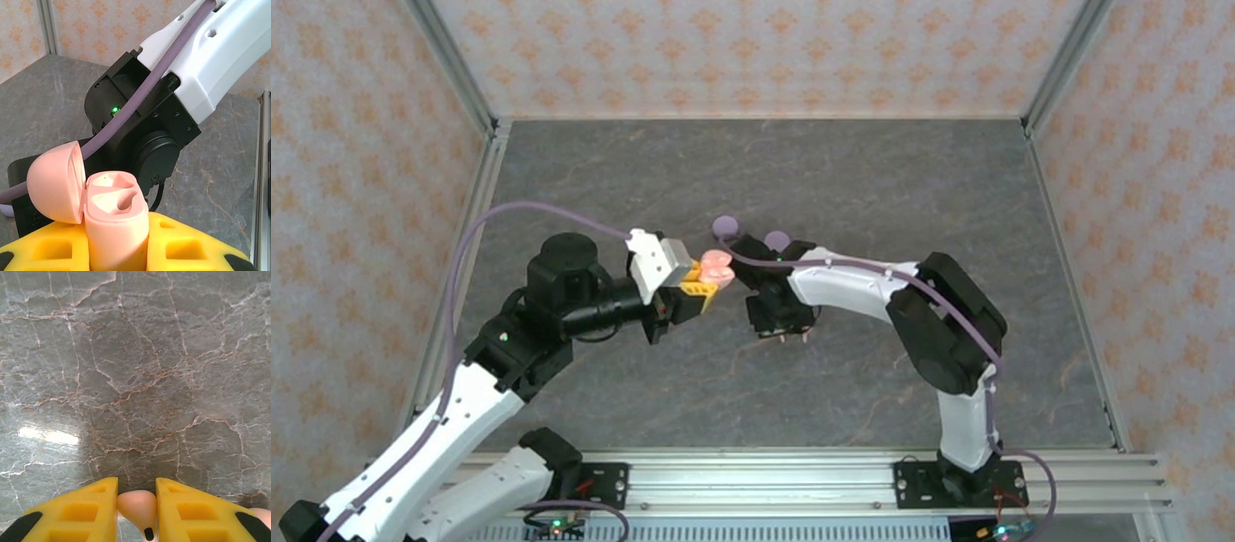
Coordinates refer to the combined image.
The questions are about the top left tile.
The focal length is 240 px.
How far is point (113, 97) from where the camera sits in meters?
0.177

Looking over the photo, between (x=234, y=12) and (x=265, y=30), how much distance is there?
1.04 inches

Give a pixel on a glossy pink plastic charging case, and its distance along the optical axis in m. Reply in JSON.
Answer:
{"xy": [114, 234], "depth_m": 0.066}

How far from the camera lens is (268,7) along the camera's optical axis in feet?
0.506

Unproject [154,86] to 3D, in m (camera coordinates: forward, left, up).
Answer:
(0.149, -0.011, 0.030)

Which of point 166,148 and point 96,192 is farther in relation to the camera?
point 166,148

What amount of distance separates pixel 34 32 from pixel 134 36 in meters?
0.346

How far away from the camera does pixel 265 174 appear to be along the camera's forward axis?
49.1 centimetres

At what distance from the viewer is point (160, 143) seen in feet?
0.515

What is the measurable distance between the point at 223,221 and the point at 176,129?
0.996 ft

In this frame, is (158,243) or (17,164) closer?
(158,243)

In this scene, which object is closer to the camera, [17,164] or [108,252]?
[108,252]

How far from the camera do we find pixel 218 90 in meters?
0.173

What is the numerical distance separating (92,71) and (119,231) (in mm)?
748

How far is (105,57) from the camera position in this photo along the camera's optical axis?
84.2 centimetres

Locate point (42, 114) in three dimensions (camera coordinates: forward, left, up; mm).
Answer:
(591, 235, 52)

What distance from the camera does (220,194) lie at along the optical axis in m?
0.450

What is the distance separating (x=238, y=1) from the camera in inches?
6.06
